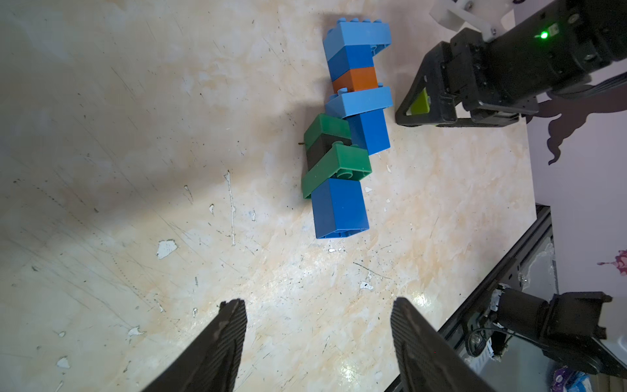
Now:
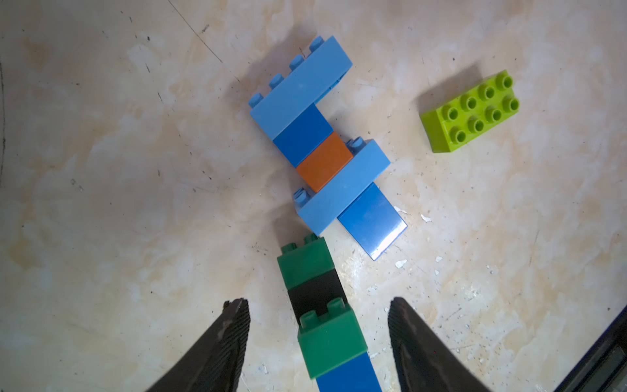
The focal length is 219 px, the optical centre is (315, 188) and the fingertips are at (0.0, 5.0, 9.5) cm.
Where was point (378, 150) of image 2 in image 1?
[389, 93]
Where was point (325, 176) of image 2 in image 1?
[361, 86]
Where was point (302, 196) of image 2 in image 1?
[344, 89]
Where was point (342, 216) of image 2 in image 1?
[363, 114]
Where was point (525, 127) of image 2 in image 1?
[443, 152]
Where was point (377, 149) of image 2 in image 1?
[389, 93]
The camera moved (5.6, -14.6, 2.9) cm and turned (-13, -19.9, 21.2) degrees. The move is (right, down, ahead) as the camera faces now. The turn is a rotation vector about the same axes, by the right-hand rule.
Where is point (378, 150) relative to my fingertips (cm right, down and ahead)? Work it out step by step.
Match in image 1: (389, 93)
Lens distortion: small
With the camera's turn undone = (389, 93) rotated by (13, 19.9, -21.2) degrees = (441, -47)
Shift in y = -47 - 150 = -197 px
Pixels from centre = -47 - 188 = -235 px
Depth = (focal length · move down - pixels from centre · move ahead) / shift = (219 · (-14.6) - (-235) · 2.9) / (-197) = (-3197.4 - (-681.5)) / (-197) = -2515.9 / (-197) = 12.8 cm
Right of the camera = (x - centre x) · depth / focal length = (378 - 315) · 12.8 / 219 = 3.7 cm
Down from the camera = (y - centre y) · depth / focal length = (150 - 188) · 12.8 / 219 = -2.2 cm
Offset = (right, down, depth) - fingertips = (3.7, -2.2, 12.8) - (0.0, 5.0, 9.5) = (3.7, -7.2, 3.3) cm
Would the fingertips close on that exact spot? no
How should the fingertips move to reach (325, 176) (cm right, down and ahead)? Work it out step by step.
Match in image 1: (361, 86)
Lens distortion: small
With the camera's turn undone = (361, 86) rotated by (13, 19.9, -21.2) degrees = (398, -31)
Shift in y = -31 - 176 = -207 px
Pixels from centre = -31 - 188 = -219 px
Depth = (focal length · move down - pixels from centre · move ahead) / shift = (219 · (-14.6) - (-219) · 2.9) / (-207) = (-3197.4 - (-635.1)) / (-207) = -2562.3 / (-207) = 12.4 cm
Right of the camera = (x - centre x) · depth / focal length = (325 - 315) · 12.4 / 219 = 0.6 cm
Down from the camera = (y - centre y) · depth / focal length = (176 - 188) · 12.4 / 219 = -0.7 cm
Offset = (right, down, depth) - fingertips = (0.6, -0.7, 12.4) - (0.0, 5.0, 9.5) = (0.6, -5.7, 2.9) cm
Would the fingertips close on that exact spot? no
